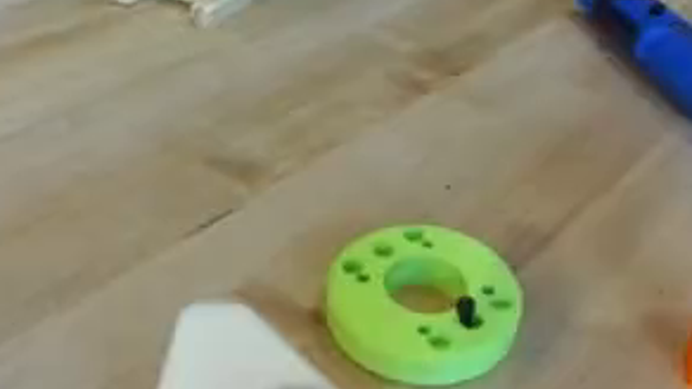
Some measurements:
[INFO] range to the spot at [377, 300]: 37.9 cm
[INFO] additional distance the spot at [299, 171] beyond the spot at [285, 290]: 7.6 cm
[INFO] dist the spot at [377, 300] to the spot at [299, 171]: 12.5 cm
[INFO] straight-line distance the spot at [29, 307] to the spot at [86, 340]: 3.4 cm
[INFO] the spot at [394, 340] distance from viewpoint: 36.1 cm
